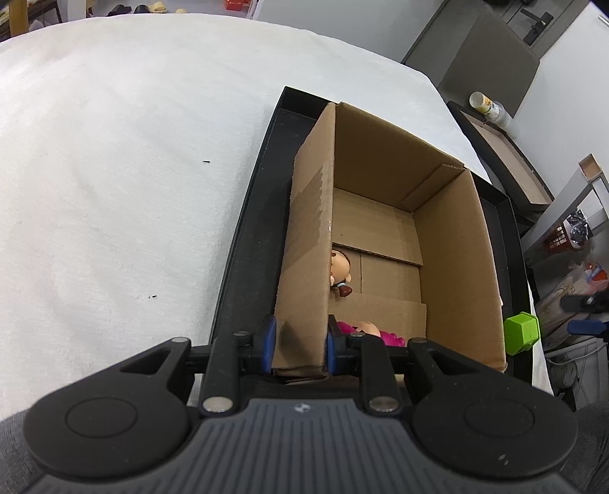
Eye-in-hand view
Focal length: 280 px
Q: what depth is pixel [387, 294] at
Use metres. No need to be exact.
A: Looks like 0.25 m.
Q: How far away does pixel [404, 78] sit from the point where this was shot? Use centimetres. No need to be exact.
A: About 55 cm.
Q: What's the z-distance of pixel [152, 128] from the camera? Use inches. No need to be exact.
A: Roughly 10 in.
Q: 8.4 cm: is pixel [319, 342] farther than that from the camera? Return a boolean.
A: true
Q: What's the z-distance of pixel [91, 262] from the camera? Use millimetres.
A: Its depth is about 179 mm.
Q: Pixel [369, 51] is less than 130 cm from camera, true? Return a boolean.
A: true
